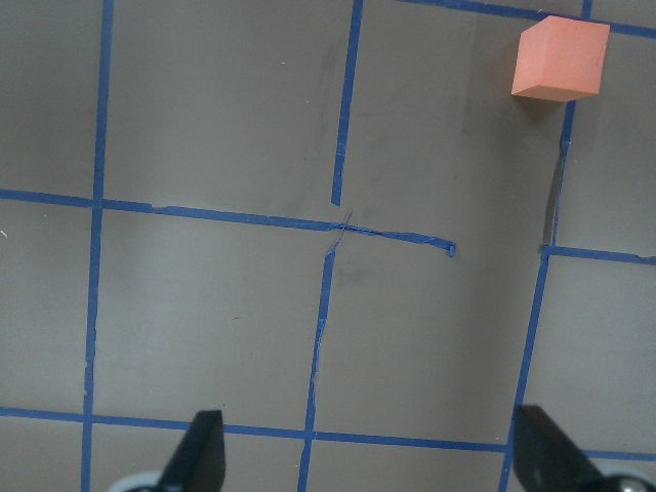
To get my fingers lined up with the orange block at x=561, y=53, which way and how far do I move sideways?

From here, 196 millimeters to the right.

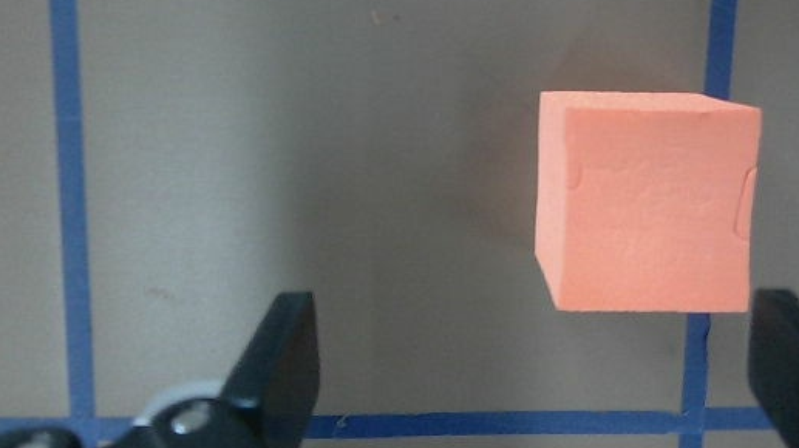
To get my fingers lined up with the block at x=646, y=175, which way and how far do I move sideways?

From here, 37 millimeters to the right.

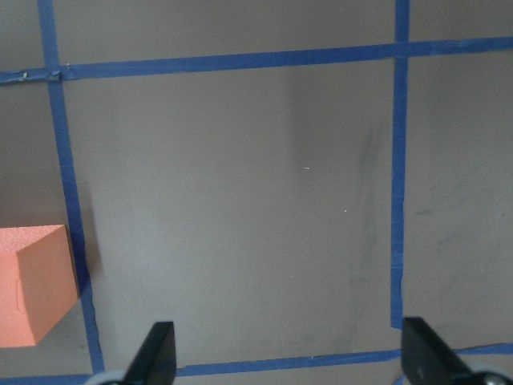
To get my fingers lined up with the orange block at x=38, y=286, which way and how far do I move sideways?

From here, 158 millimeters to the left.

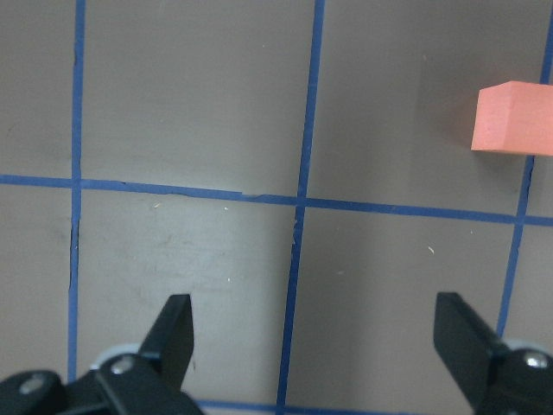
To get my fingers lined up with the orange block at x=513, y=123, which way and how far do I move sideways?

From here, 194 millimeters to the right.

